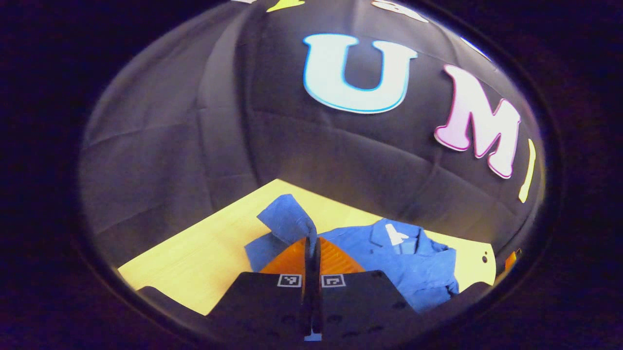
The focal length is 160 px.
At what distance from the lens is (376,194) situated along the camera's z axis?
0.428m

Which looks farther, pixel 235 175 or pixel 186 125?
pixel 235 175

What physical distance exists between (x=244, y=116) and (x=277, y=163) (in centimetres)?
24.8

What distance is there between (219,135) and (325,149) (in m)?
0.430

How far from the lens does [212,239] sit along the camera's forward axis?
0.270 metres

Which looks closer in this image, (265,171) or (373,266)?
(373,266)

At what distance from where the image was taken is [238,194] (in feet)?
2.247

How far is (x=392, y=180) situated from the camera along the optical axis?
1.278 feet

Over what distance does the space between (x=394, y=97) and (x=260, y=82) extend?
42.7cm

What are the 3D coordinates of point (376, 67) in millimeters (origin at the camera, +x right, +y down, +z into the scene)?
(166, -315, 268)

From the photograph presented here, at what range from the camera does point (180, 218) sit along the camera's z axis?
483 mm

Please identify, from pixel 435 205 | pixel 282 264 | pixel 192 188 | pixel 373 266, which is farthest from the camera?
pixel 192 188

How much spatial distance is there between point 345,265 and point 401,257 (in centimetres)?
31.4

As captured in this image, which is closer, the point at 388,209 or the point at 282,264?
the point at 282,264

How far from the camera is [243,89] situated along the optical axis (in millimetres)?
459

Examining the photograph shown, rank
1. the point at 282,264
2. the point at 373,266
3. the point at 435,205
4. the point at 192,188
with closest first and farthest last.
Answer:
the point at 282,264 → the point at 373,266 → the point at 435,205 → the point at 192,188

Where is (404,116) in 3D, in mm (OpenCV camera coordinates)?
(229, -173, 304)

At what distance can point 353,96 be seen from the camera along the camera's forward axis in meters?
0.336

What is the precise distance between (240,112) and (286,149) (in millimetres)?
268

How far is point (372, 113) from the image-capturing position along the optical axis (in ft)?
1.105

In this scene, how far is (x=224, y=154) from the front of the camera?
571mm

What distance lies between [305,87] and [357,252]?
19.50 inches

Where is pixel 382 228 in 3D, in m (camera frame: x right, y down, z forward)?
(0.200, 0.160, 0.383)
